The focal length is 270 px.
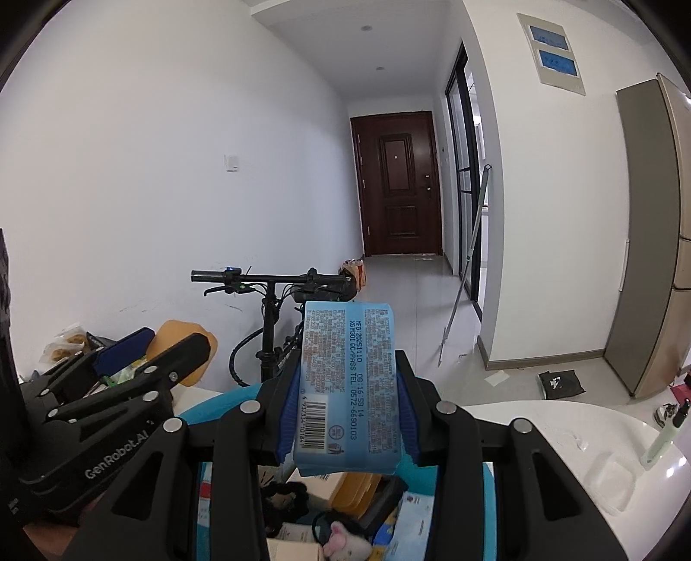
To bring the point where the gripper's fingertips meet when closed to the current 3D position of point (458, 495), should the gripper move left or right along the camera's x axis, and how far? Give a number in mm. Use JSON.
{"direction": "right", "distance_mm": 25}

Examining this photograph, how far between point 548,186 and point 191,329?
148.1 centimetres

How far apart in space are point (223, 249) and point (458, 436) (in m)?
1.19

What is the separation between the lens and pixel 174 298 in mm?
809

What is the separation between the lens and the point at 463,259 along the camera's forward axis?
109.59 inches

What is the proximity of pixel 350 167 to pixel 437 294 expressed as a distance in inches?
80.51

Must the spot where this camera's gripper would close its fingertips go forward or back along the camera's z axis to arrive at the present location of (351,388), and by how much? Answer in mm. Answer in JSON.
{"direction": "back", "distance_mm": 29}

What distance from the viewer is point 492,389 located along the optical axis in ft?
4.07

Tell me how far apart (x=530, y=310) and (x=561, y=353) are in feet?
1.50

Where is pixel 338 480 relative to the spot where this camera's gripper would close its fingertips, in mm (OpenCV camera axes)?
(-7, 162, 94)

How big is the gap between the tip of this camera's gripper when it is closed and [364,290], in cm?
277.1

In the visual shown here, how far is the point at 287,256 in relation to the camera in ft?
5.53

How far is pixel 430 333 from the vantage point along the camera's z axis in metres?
1.91

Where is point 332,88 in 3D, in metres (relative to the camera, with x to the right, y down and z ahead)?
(-0.146, -2.422, 2.547)

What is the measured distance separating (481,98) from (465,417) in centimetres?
160.5

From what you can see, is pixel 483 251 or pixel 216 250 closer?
pixel 216 250

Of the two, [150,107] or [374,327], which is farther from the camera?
[150,107]

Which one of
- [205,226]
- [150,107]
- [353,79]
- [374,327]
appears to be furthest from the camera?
[353,79]

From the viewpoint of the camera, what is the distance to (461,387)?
4.288 feet

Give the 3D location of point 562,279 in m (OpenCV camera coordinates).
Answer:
(1.204, -0.052, 1.098)

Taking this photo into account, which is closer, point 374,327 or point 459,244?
point 374,327

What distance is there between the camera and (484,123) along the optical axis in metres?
1.09

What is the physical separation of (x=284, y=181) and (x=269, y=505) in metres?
1.72

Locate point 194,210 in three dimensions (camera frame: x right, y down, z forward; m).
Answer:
(-0.586, -0.306, 0.887)

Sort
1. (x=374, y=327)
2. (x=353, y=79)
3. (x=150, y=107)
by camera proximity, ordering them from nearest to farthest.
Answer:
(x=374, y=327)
(x=150, y=107)
(x=353, y=79)

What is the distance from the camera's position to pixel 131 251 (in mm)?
623

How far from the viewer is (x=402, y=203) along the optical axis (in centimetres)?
370.9
